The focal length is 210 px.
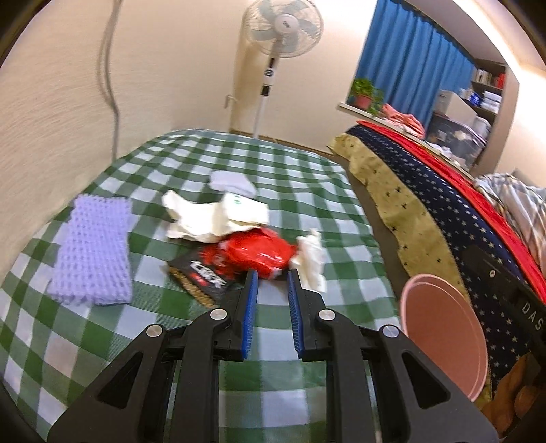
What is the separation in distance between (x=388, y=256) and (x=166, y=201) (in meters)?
0.59

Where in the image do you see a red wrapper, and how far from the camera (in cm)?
(256,252), 19.2 cm

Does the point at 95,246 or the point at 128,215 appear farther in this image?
the point at 128,215

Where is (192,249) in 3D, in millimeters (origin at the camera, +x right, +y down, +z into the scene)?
(-86, 28, 212)

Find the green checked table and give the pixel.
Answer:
[102,341]

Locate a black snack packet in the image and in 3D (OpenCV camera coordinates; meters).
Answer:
[201,279], at (-0.065, 0.052, 0.179)

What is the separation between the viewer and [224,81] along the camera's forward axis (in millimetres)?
893

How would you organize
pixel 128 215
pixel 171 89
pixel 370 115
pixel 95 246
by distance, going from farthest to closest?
1. pixel 370 115
2. pixel 171 89
3. pixel 128 215
4. pixel 95 246

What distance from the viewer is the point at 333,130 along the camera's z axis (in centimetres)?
145.2

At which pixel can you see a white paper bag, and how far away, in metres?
(218, 218), 0.240 metres

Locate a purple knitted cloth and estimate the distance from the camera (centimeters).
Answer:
(96, 249), 14.5 centimeters

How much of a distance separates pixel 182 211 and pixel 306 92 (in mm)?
1428

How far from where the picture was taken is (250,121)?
1.41 metres

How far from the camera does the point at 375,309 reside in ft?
0.64

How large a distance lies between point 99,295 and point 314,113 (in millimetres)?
1582

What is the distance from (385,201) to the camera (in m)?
0.62

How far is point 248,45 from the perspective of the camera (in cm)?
105.4

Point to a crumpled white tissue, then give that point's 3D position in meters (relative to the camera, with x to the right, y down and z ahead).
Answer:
[311,262], at (0.035, 0.037, 0.191)

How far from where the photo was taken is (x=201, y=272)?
185 mm

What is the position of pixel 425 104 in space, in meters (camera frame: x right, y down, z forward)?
(1.767, -1.372, 1.673)

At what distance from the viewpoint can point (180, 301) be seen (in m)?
0.16

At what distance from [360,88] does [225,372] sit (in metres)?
1.89

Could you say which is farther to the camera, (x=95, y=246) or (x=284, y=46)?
(x=284, y=46)
